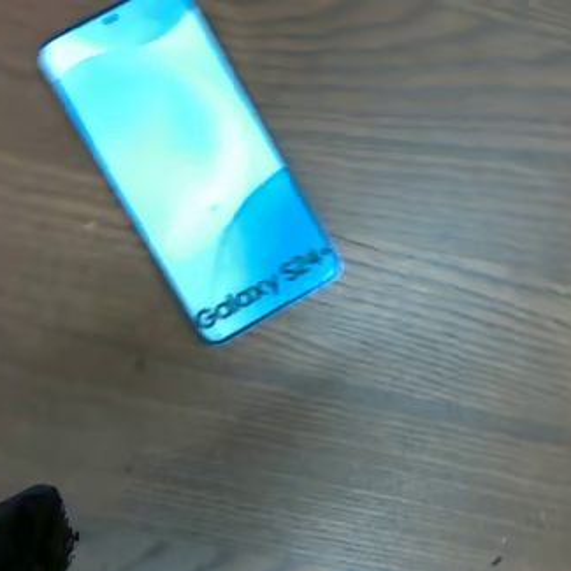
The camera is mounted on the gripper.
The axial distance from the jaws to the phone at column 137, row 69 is 20.7cm.
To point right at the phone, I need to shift 9.4cm left and 6.0cm up.
